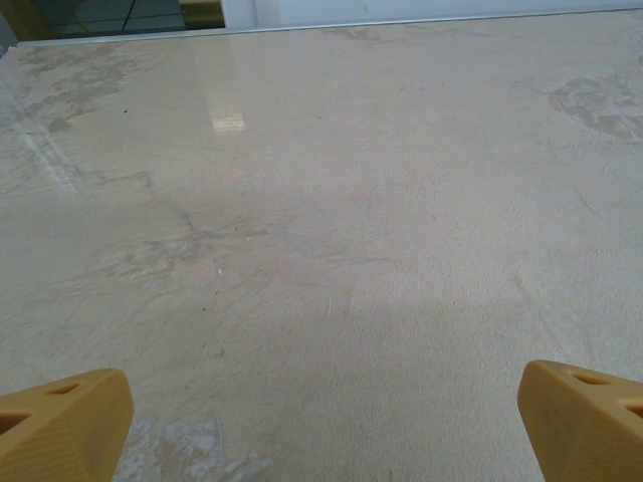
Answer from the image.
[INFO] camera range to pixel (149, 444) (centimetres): 15
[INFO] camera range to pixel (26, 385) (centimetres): 16
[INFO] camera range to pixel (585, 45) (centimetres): 33
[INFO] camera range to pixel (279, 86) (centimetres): 31
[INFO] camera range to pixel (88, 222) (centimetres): 22
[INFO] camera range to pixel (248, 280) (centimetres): 19
